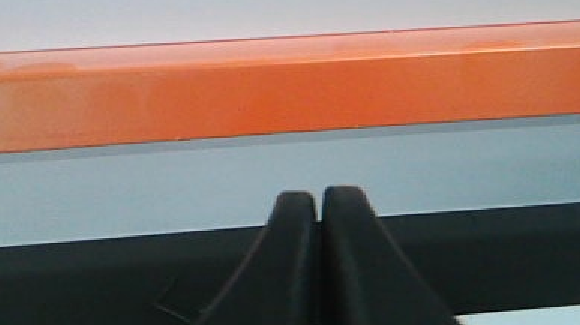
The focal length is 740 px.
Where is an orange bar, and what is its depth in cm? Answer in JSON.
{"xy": [119, 95], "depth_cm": 20.0}
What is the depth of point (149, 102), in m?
0.202
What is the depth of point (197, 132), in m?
0.205
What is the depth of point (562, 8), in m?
0.230
